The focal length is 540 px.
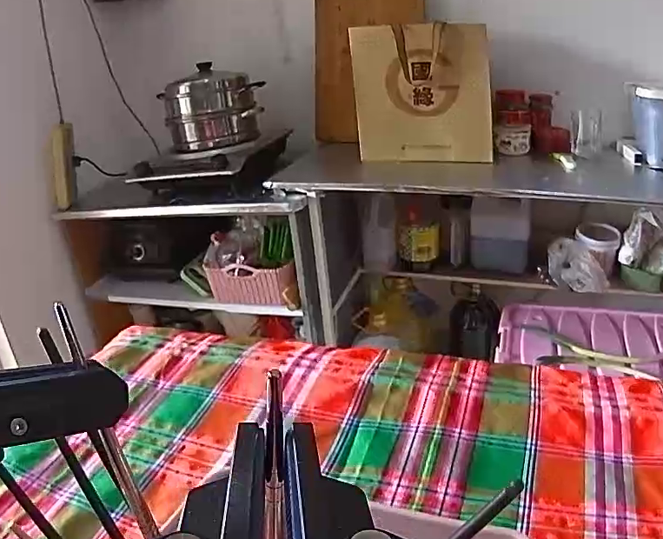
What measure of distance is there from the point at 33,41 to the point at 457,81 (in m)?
1.09

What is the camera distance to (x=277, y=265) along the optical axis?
1250 millimetres

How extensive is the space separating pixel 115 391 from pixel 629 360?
1.21 metres

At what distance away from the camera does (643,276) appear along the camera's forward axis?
124.0cm

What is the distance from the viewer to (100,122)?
1.46m

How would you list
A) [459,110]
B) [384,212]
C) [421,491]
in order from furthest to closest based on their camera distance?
1. [384,212]
2. [459,110]
3. [421,491]

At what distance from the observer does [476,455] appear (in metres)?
0.40

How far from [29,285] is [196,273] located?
473 mm

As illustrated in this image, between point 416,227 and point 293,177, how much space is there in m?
0.40

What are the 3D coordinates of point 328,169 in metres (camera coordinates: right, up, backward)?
(-0.004, 0.231, -1.223)

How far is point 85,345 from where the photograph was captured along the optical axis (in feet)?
4.94

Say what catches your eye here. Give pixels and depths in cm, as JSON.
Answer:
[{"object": "steamer pot", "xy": [212, 106], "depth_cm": 127.6}]

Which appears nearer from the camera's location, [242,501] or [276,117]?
[242,501]

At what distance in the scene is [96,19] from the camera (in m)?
1.40

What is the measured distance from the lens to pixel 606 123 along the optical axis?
1.28 metres

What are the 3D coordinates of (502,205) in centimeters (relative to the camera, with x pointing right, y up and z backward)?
(44.3, 16.7, -132.9)

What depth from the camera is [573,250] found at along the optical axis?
4.299 ft

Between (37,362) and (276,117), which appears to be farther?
(276,117)
